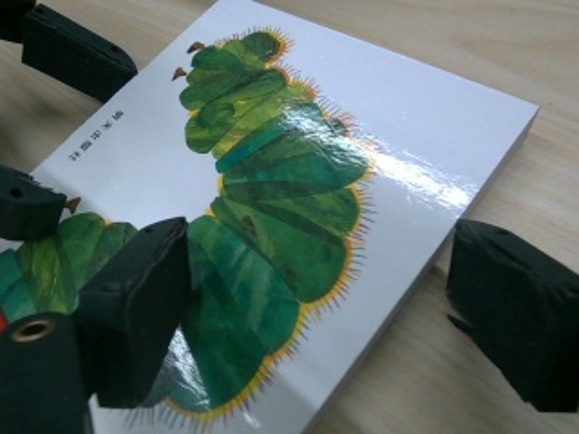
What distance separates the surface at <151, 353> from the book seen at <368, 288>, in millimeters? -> 51 mm
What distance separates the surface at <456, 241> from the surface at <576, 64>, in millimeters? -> 96 mm
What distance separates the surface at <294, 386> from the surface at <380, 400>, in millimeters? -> 23 mm
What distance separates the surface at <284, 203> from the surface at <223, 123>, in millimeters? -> 39 mm
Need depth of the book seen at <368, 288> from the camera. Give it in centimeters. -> 9.6 cm
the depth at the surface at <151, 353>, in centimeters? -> 6.9 cm
